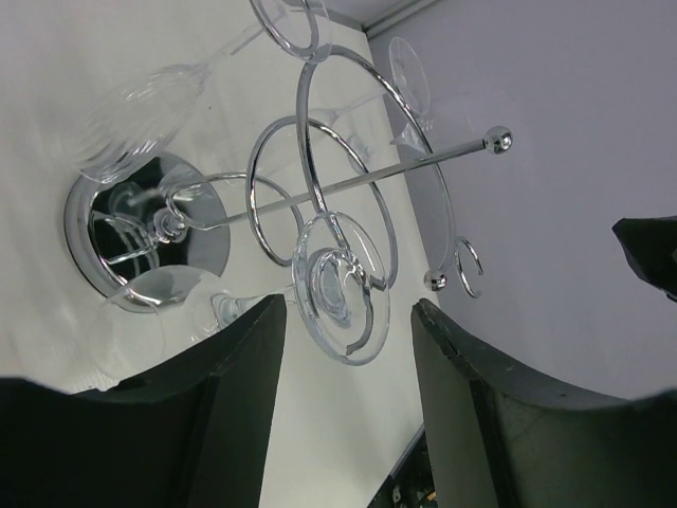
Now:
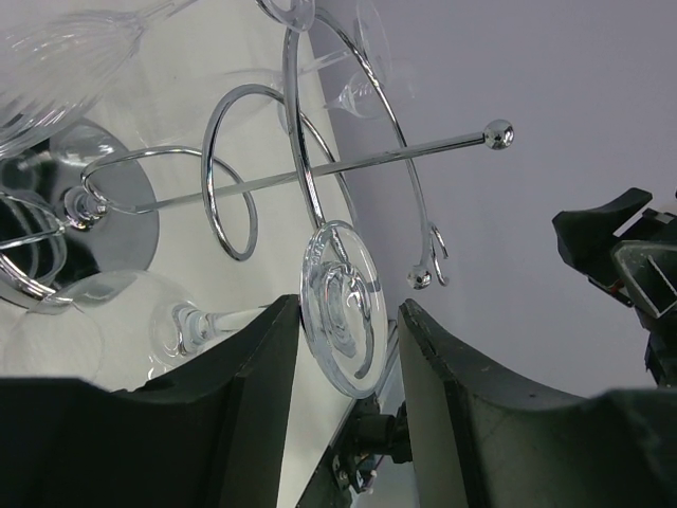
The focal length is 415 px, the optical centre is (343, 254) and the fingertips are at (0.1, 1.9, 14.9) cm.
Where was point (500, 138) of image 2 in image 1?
[500, 142]
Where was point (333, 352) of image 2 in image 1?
[325, 330]
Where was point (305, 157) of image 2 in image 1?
[311, 163]
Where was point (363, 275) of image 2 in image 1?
[362, 261]
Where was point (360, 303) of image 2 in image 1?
[358, 281]
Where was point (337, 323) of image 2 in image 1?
[332, 302]
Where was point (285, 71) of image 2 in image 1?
[301, 97]
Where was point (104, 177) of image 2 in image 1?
[188, 202]
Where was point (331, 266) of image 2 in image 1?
[326, 251]
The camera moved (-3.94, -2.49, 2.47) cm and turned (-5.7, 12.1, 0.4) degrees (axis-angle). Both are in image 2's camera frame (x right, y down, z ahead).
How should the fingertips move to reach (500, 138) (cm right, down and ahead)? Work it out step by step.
Same point in image 1: (500, 142)
Lens distortion: small
With the camera's turn undone = (500, 142) rotated by (5.7, -12.1, -0.4) degrees = (408, 103)
Parallax in x = 408 - 500 = -92 px
Pixels from centre = 408 - 343 = 65 px
Depth = (focal length * move right - pixels from centre * move ahead) / parallax = (415 * (-3.94) - 65 * 2.47) / (-92) = (-1635.1 - 160.55) / (-92) = -1795.65 / (-92) = 19.5 cm
Right of the camera = (x - centre x) * depth / focal length = (500 - 343) * 19.5 / 415 = 7.4 cm
Down from the camera = (y - centre y) * depth / focal length = (138 - 254) * 19.5 / 415 = -5.5 cm
Offset = (right, down, depth) - fingertips = (7.4, -5.5, 19.5) - (0.1, 1.9, 14.9) = (7.3, -7.4, 4.6) cm
Would closing now pinch that exact spot? no
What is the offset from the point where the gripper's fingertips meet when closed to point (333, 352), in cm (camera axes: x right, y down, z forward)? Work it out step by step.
Same point in image 1: (325, 330)
Lens distortion: small
With the camera's turn undone = (325, 330) rotated by (5.7, -12.1, -0.4) degrees = (236, 290)
Parallax in x = 236 - 333 = -97 px
Pixels from centre = 236 - 343 = -107 px
Depth = (focal length * move right - pixels from centre * move ahead) / parallax = (415 * (-3.94) - (-107) * 2.47) / (-97) = (-1635.1 - (-264.29)) / (-97) = -1370.81 / (-97) = 14.1 cm
Right of the camera = (x - centre x) * depth / focal length = (333 - 343) * 14.1 / 415 = -0.3 cm
Down from the camera = (y - centre y) * depth / focal length = (352 - 254) * 14.1 / 415 = 3.3 cm
Offset = (right, down, depth) - fingertips = (-0.3, 3.3, 14.1) - (0.1, 1.9, 14.9) = (-0.4, 1.4, -0.8) cm
Would closing now pinch that exact spot? yes
